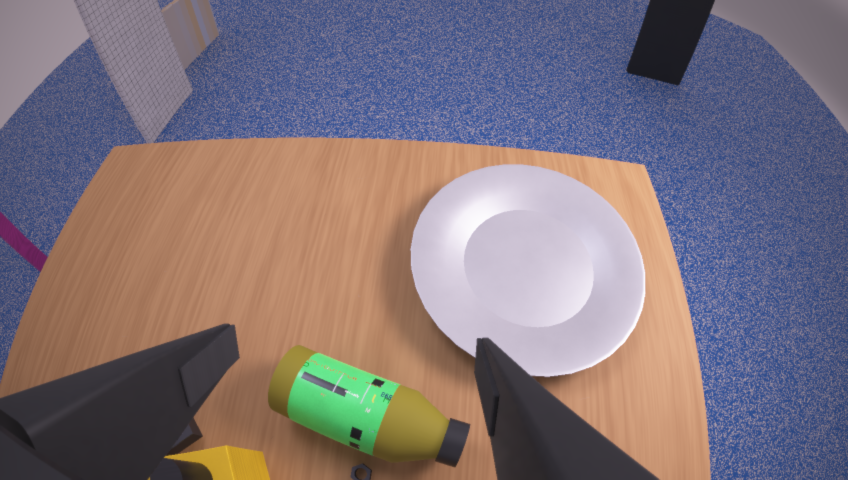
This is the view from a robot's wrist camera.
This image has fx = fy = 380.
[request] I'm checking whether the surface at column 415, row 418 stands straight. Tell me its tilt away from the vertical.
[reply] Approximately 61°.
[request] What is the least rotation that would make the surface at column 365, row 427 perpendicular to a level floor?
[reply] Approximately 65°.
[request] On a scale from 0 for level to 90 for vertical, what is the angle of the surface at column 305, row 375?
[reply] Approximately 10°.
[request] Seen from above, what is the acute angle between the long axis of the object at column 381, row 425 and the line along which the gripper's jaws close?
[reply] Approximately 18°.
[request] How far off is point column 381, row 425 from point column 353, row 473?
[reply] Approximately 5.7 centimeters.
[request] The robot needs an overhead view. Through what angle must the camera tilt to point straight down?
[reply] Approximately 34°.
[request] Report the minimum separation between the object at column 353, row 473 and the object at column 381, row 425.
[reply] Approximately 1.3 centimeters.
